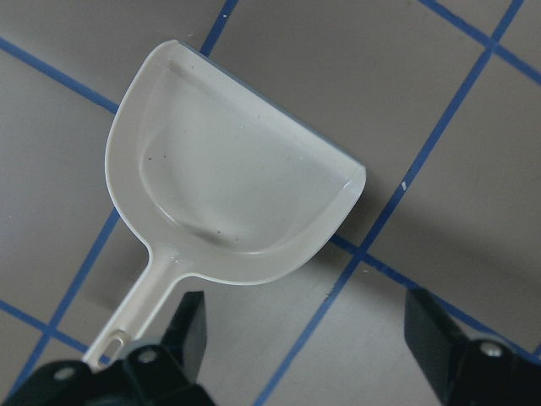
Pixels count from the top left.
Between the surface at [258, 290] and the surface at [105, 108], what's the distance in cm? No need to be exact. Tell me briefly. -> 24 centimeters or so.
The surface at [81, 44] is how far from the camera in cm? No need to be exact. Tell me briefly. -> Close to 37 centimeters.
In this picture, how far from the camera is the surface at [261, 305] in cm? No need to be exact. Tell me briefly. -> Close to 42 centimeters.
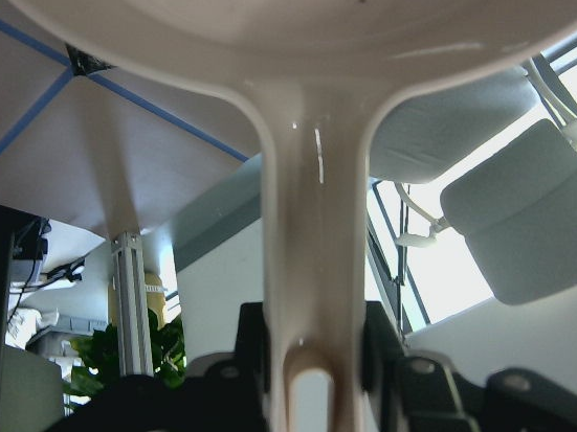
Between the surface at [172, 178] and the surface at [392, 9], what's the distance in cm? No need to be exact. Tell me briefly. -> 48 centimeters or so.
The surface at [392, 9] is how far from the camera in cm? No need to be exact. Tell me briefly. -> Close to 18 centimeters.
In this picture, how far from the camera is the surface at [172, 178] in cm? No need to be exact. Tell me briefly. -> Close to 62 centimeters.
